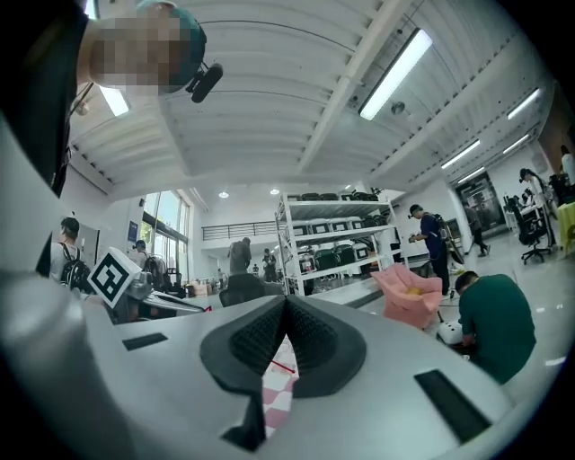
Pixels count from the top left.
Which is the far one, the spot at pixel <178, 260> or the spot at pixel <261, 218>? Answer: The spot at pixel <261, 218>
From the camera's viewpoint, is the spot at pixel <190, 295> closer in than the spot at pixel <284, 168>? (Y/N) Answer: N
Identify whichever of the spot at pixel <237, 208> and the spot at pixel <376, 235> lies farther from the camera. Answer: The spot at pixel <237, 208>
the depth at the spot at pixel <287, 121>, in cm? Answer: Around 154 cm
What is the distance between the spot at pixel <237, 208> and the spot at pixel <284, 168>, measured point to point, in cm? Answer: Around 533 cm
